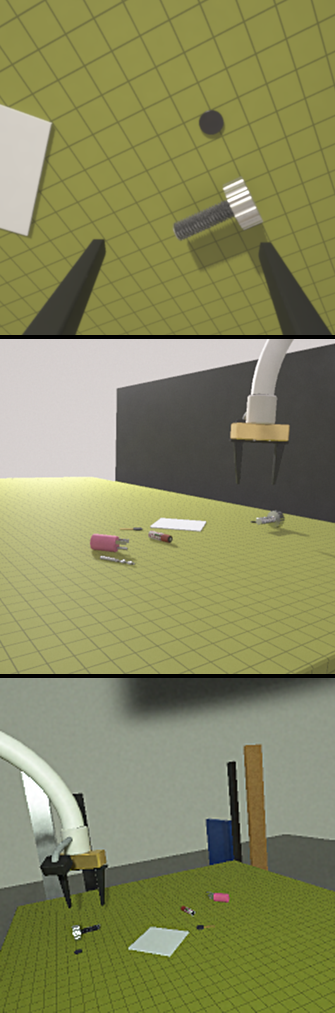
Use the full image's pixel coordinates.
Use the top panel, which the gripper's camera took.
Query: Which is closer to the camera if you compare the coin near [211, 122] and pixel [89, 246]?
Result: pixel [89, 246]
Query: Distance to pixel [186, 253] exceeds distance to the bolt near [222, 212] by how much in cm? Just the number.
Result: 4.9
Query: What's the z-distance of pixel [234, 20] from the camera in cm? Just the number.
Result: 18.6
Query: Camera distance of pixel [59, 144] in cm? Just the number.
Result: 22.9
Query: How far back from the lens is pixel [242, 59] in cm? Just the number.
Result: 19.5
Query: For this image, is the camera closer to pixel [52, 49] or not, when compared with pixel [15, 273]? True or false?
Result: true
